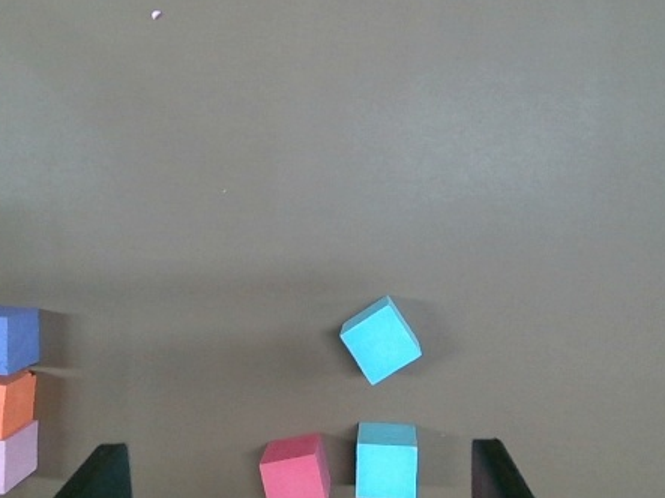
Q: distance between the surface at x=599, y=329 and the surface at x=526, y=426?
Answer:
13.2 cm.
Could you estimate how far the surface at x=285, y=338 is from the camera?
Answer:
64.2 cm.
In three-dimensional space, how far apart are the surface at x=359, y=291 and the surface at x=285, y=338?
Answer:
9.6 cm.
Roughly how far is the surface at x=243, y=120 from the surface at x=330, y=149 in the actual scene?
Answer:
9.9 cm.
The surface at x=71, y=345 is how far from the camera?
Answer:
66.3 cm.
